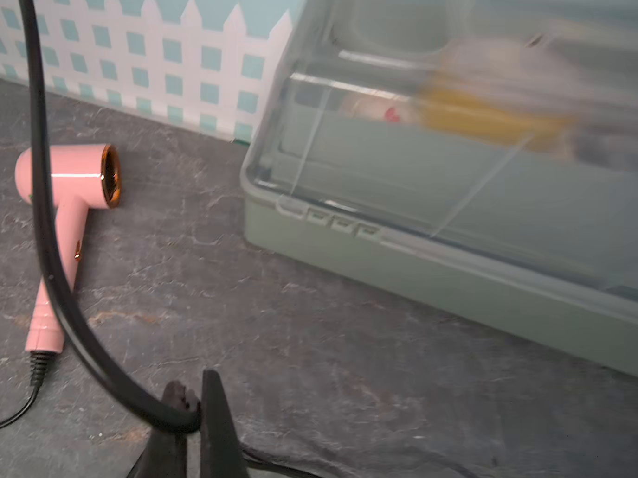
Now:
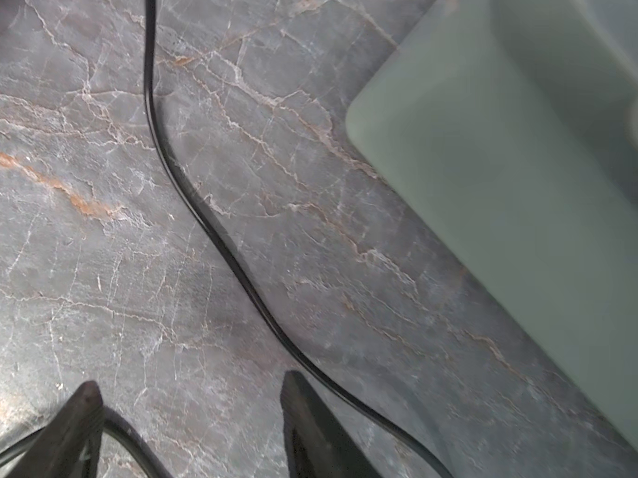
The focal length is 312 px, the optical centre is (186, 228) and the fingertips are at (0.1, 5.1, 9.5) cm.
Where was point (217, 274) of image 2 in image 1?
[219, 324]
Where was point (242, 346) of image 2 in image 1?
[245, 354]
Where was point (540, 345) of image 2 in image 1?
[399, 294]
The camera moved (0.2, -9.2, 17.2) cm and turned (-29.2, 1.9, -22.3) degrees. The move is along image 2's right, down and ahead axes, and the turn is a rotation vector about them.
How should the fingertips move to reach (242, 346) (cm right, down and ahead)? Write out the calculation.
Same point in image 1: (245, 354)
Lens distortion: small
Without the rotation = (245, 354) rotated by (29.2, -1.9, 22.3) degrees = (212, 202)
Parallax in y = 202 - 346 = -144 px
Pixels from centre = 202 - 228 = -26 px
Depth = (focal length * move down - pixels from centre * move ahead) / parallax = (312 * (-9.2) - (-26) * 17.2) / (-144) = (-2870.4 - (-447.2)) / (-144) = -2423.2 / (-144) = 16.8 cm
Right of the camera ≈ 3.0 cm
Down from the camera ≈ 5.9 cm
From the fingertips = (right, down, depth) - fingertips = (3.0, 5.9, 16.8) - (0.1, 5.1, 9.5) = (2.9, 0.8, 7.3) cm
Between the fingers? no
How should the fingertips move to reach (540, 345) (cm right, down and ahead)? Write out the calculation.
Same point in image 1: (399, 294)
Lens distortion: small
Without the rotation = (399, 294) rotated by (29.2, -1.9, 22.3) degrees = (368, 207)
Parallax in x = 368 - 540 = -172 px
Pixels from centre = 368 - 186 = 182 px
Depth = (focal length * move right - pixels from centre * move ahead) / parallax = (312 * 0.2 - 182 * 17.2) / (-172) = (62.4 - 3130.4) / (-172) = -3068 / (-172) = 17.8 cm
Right of the camera ≈ 20.3 cm
Down from the camera ≈ 6.2 cm
From the fingertips = (right, down, depth) - fingertips = (20.3, 6.2, 17.8) - (0.1, 5.1, 9.5) = (20.2, 1.1, 8.3) cm
Between the fingers? no
